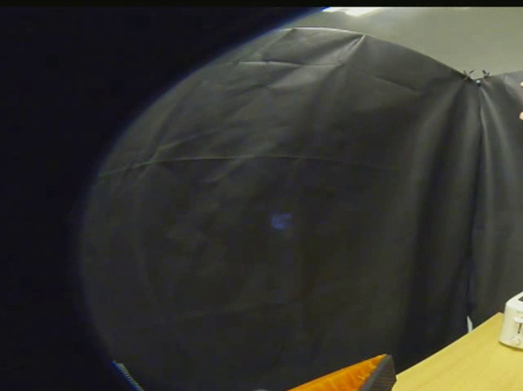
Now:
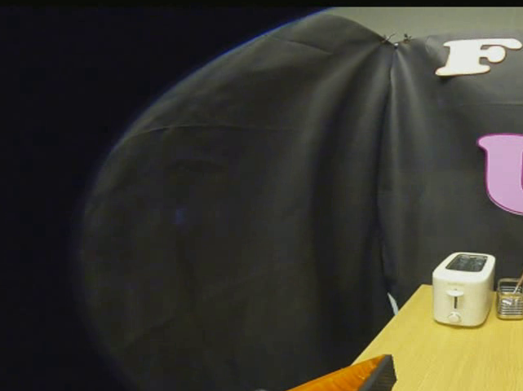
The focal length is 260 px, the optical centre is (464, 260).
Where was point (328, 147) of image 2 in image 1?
[430, 186]
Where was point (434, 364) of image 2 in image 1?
[489, 377]
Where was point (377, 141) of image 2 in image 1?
[473, 182]
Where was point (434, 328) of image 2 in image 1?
[496, 348]
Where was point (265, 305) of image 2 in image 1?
[360, 308]
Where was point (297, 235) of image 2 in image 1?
[398, 257]
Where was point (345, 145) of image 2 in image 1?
[445, 185]
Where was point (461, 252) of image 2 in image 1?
out of view
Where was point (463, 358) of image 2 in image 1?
[515, 376]
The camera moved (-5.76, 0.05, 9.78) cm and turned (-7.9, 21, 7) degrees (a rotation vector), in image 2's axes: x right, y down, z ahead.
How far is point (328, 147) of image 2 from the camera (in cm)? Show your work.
In image 1: (430, 186)
Lens distortion: too large to triangulate
Depth by eye: about 52.7 cm
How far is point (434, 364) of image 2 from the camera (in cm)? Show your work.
In image 1: (489, 377)
Lens distortion: too large to triangulate
Depth by eye: about 47.2 cm
